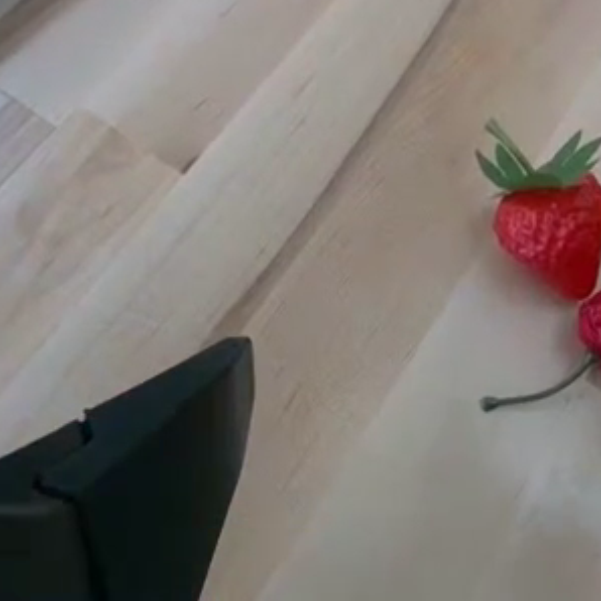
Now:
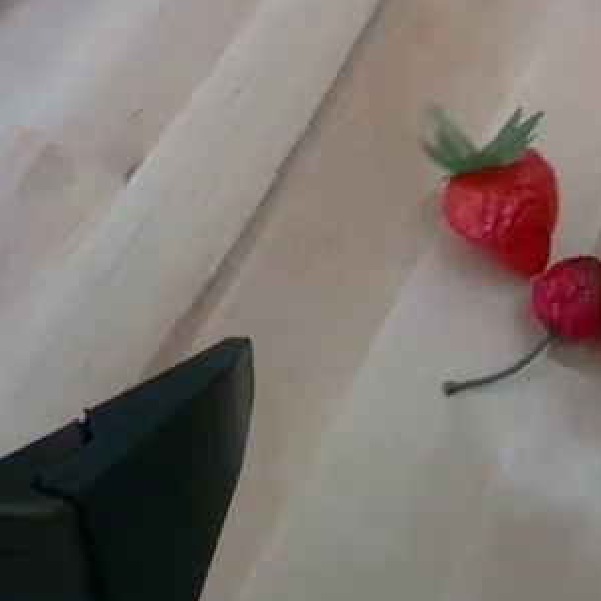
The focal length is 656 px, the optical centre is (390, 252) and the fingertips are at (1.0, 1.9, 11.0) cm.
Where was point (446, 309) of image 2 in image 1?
[490, 326]
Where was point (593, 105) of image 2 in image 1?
out of view
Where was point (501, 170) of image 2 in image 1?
[558, 192]
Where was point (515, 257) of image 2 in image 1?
[564, 279]
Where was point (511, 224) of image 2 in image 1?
[563, 247]
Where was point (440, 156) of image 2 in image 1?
[496, 173]
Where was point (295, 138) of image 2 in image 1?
[353, 141]
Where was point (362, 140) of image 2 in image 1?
[419, 149]
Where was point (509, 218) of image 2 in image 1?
[562, 240]
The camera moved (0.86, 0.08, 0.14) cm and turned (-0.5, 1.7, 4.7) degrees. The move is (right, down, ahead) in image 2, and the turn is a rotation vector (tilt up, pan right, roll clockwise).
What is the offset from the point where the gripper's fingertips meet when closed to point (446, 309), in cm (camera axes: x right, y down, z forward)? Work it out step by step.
Match in image 1: (490, 326)
Lens distortion: small
With the camera's turn undone = (490, 326) rotated by (0.5, -1.7, -4.7) degrees = (476, 312)
Disparity in x = 476 - 446 = 30 px
Pixels from centre = 476 - 390 = 86 px
Depth = (focal length * move right - pixels from centre * move ahead) / disparity = (656 * 0.86 - 86 * 0.14) / 30 = (564.16 - 12.04) / 30 = 552.12 / 30 = 18.4 cm
Right of the camera = (x - centre x) * depth / focal length = (446 - 390) * 18.4 / 656 = 1.6 cm
Down from the camera = (y - centre y) * depth / focal length = (309 - 252) * 18.4 / 656 = 1.6 cm
Offset = (right, down, depth) - fingertips = (1.6, 1.6, 18.4) - (1.0, 1.9, 11.0) = (0.6, -0.3, 7.4) cm
If I closed now, would that point be between the fingertips? no
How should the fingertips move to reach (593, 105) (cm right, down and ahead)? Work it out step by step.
Match in image 1: out of view, so can't triangulate
Depth by eye ≈ 21.0 cm
Right of the camera = (x - centre x) * depth / focal length = (593 - 390) * 21.0 / 656 = 6.5 cm
Down from the camera = (y - centre y) * depth / focal length = (105 - 252) * 21.0 / 656 = -4.7 cm
Offset = (right, down, depth) - fingertips = (6.5, -4.7, 21.0) - (1.0, 1.9, 11.0) = (5.5, -6.6, 10.0) cm
If I closed now, would that point be between the fingertips? no
